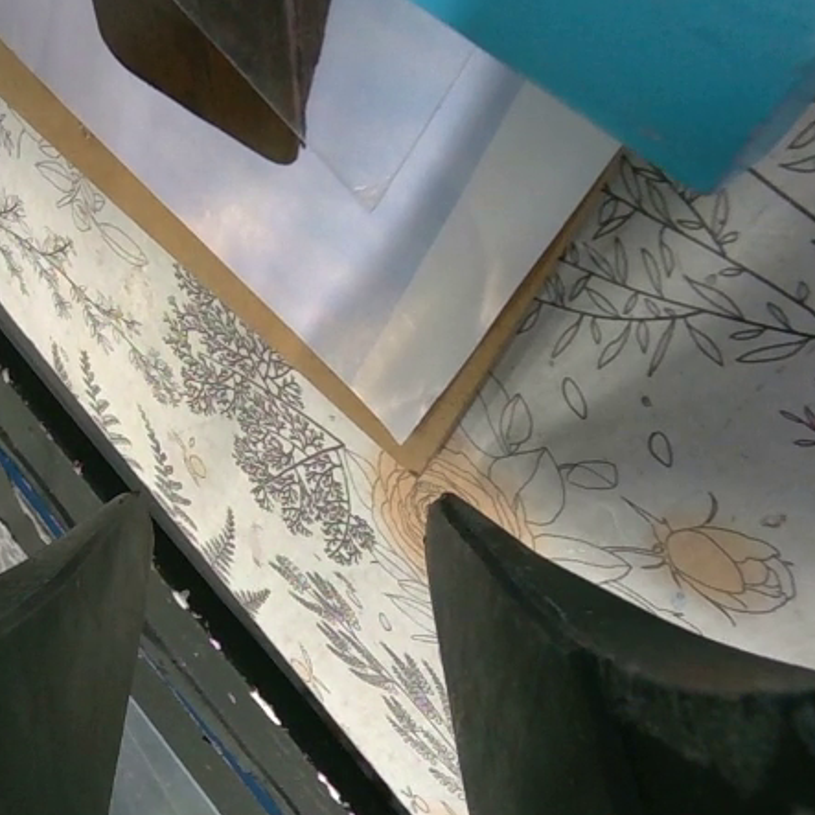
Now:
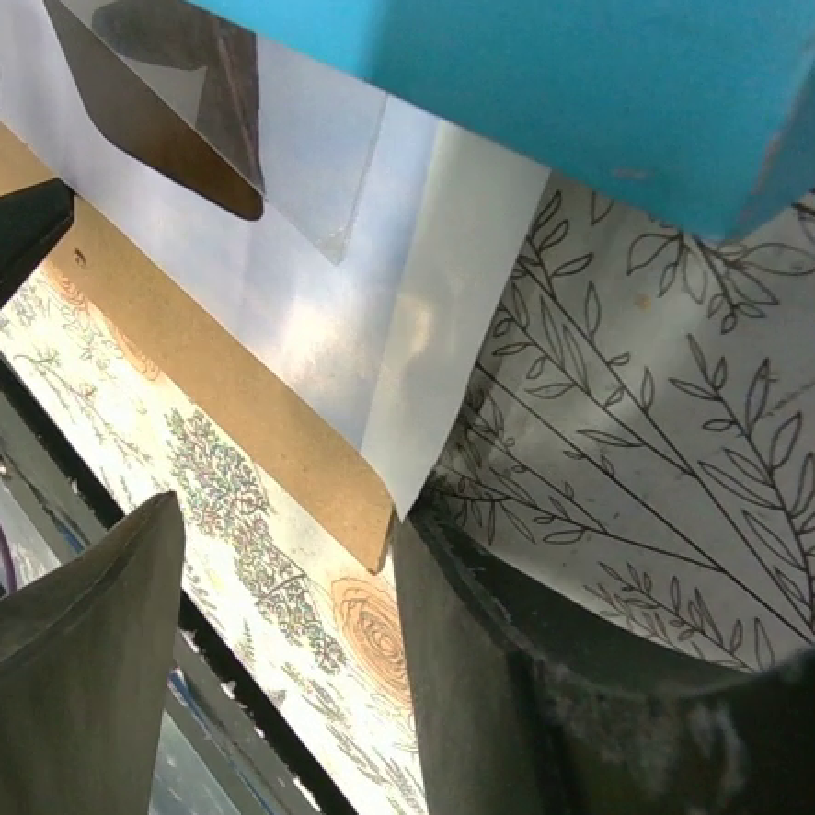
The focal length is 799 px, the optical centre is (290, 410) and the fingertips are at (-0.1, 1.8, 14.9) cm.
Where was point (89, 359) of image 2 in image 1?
[70, 205]
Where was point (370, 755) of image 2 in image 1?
[376, 653]
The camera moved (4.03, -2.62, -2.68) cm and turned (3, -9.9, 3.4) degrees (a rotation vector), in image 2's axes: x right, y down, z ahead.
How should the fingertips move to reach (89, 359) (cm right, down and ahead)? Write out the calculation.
In image 1: (70, 205)
Lens distortion: small
Corrected for the turn = (70, 205) rotated by (-3, 9.9, -3.4) degrees = (205, 264)
Disparity in x = 205 - 89 = 116 px
Pixels from centre = 205 - 290 = -85 px
Depth = (focal length * move right - pixels from centre * move ahead) / disparity = (799 * 4.03 - (-85) * (-2.68)) / 116 = (3219.97 - 227.8) / 116 = 2992.17 / 116 = 25.8 cm
Right of the camera = (x - centre x) * depth / focal length = (89 - 290) * 25.8 / 799 = -6.5 cm
Down from the camera = (y - centre y) * depth / focal length = (359 - 410) * 25.8 / 799 = -1.6 cm
Offset = (right, down, depth) - fingertips = (-6.5, -1.6, 25.8) - (-0.1, 1.8, 14.9) = (-6.4, -3.4, 10.9) cm
Between the fingers? no
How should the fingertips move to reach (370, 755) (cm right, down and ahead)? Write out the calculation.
In image 1: (376, 653)
Lens distortion: small
Corrected for the turn = (376, 653) rotated by (-3, 9.9, -3.4) degrees = (539, 699)
Disparity in x = 539 - 370 = 169 px
Pixels from centre = 539 - 290 = 249 px
Depth = (focal length * move right - pixels from centre * move ahead) / disparity = (799 * 4.03 - 249 * (-2.68)) / 169 = (3219.97 - (-667.32)) / 169 = 3887.29 / 169 = 23.0 cm
Right of the camera = (x - centre x) * depth / focal length = (370 - 290) * 23.0 / 799 = 2.3 cm
Down from the camera = (y - centre y) * depth / focal length = (755 - 410) * 23.0 / 799 = 9.9 cm
Offset = (right, down, depth) - fingertips = (2.3, 9.9, 23.0) - (-0.1, 1.8, 14.9) = (2.4, 8.1, 8.1) cm
Between the fingers? no
